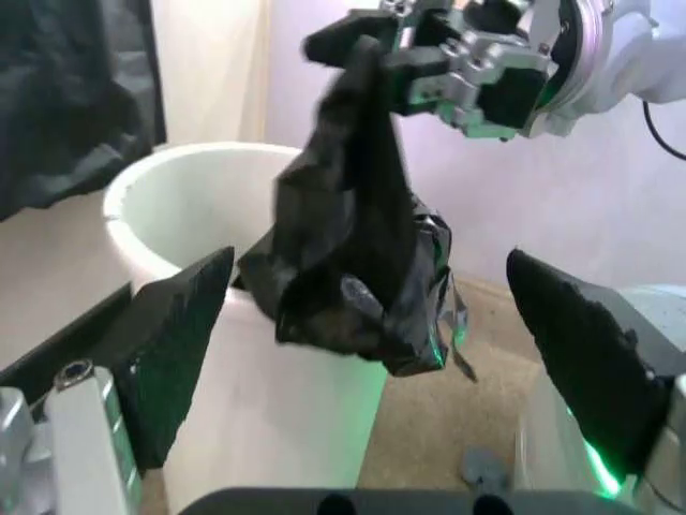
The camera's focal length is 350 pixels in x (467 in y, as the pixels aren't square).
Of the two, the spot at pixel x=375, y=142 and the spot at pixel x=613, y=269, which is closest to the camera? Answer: spot at pixel x=375, y=142
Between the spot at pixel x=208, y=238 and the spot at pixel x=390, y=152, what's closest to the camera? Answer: spot at pixel x=390, y=152
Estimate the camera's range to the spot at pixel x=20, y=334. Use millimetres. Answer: 403
